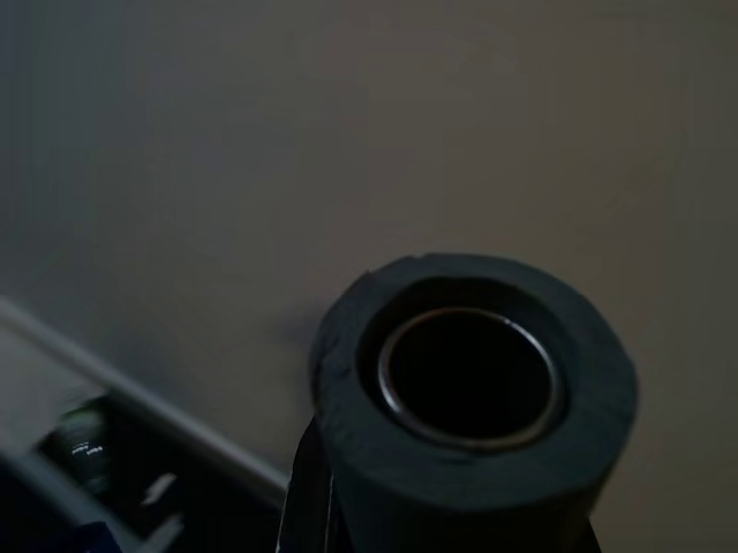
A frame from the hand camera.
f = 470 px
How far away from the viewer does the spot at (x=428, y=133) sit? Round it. The camera is 27 cm from the spot at (x=428, y=133).
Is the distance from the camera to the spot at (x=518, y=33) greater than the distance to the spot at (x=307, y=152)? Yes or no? no
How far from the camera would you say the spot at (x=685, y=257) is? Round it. It's roughly 23 cm from the lens.
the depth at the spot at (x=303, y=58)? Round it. It's roughly 28 cm from the lens.
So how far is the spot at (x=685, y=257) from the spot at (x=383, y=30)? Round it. Looks like 19 cm.
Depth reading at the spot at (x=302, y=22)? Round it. About 27 cm from the camera.
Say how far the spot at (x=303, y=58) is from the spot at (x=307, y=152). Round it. The distance is about 6 cm.
